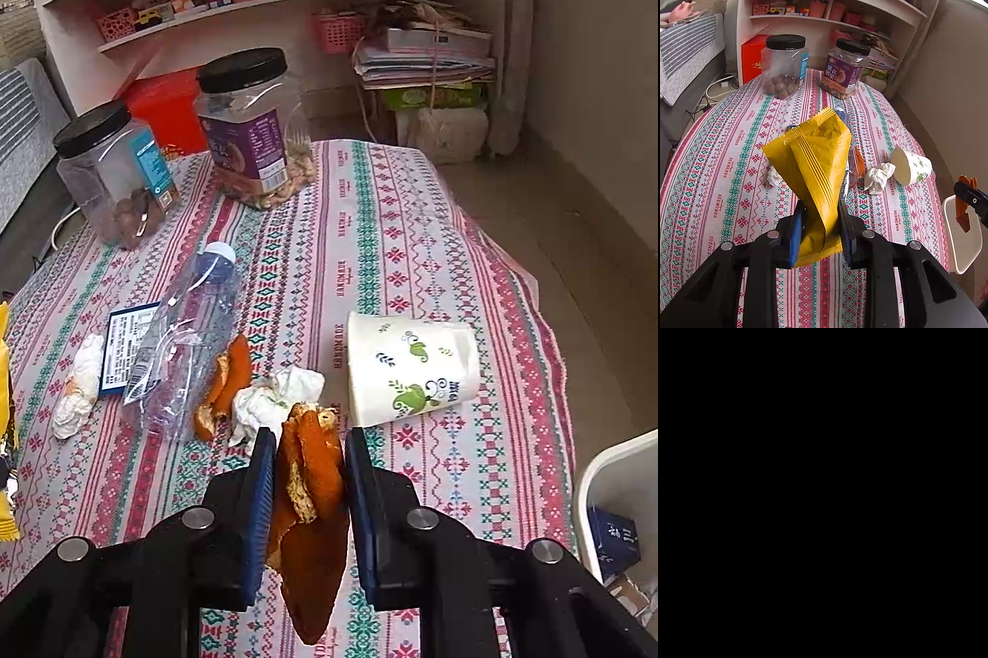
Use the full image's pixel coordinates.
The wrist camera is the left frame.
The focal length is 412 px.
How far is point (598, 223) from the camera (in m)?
0.709
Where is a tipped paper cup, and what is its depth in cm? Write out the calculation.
Position in the image: (413, 363)
Opposite edges: (412, 318), (412, 415)
Span in pixels = 415 - 318 = 97 px
Real span ≈ 6.2 cm
Distance from the camera = focal length * real span / span in pixels = 412 * 6.2 / 97 = 26.3 cm
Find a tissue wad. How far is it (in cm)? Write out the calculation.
Position in the image: (277, 399)
Opposite edges: (230, 438), (311, 370)
Span in pixels = sqrt((311 - 230)^2 + (438 - 370)^2) = 106 px
Real span ≈ 7.2 cm
Distance from the camera = focal length * real span / span in pixels = 412 * 7.2 / 106 = 28.0 cm
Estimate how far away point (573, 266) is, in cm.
68.5
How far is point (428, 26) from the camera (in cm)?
68.7
